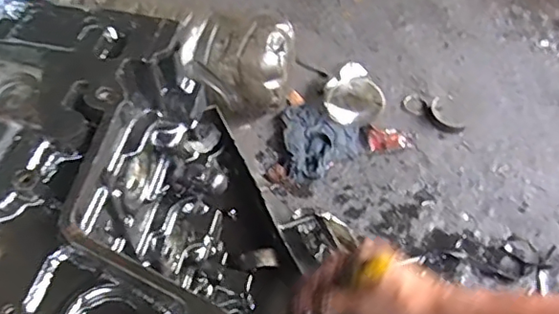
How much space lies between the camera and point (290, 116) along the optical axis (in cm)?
99.2

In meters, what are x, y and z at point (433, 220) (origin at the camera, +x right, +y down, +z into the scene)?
(0.244, 0.101, 0.903)

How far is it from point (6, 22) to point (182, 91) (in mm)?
149

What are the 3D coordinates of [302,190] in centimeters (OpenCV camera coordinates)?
(3.8, 5.3, 91.8)

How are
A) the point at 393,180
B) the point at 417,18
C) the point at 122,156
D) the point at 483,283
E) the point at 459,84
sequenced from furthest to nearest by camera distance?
the point at 417,18 → the point at 459,84 → the point at 393,180 → the point at 483,283 → the point at 122,156

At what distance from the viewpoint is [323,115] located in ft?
3.286

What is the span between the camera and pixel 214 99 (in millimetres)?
939

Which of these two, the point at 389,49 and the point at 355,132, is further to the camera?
the point at 389,49

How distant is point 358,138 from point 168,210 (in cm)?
51.8

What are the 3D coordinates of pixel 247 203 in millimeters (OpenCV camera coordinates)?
(-49, 72, 874)

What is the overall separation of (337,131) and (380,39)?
286mm

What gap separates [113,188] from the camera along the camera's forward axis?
41.7 cm

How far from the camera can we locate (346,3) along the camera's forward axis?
1229 millimetres

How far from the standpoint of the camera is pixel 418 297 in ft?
1.539

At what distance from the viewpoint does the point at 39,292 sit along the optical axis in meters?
0.327

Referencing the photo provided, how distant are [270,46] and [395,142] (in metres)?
0.269

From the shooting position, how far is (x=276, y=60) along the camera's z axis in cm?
89.3

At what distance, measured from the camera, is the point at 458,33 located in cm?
118.4

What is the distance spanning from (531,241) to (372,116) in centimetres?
32.5

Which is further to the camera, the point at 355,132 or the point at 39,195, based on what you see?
the point at 355,132

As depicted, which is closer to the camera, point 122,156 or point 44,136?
point 44,136

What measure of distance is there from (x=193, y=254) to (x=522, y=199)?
0.571 metres

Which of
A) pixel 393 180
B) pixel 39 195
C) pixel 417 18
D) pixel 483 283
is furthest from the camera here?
pixel 417 18
